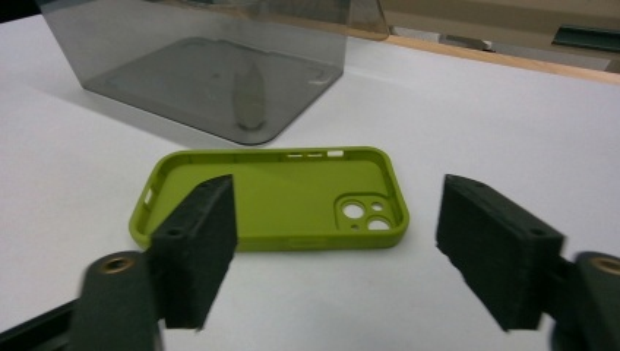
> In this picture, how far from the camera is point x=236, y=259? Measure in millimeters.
168 mm
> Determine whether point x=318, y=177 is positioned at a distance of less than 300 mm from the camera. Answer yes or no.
Yes
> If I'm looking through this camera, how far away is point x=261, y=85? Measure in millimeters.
208 mm
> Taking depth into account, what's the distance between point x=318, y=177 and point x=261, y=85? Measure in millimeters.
71 mm
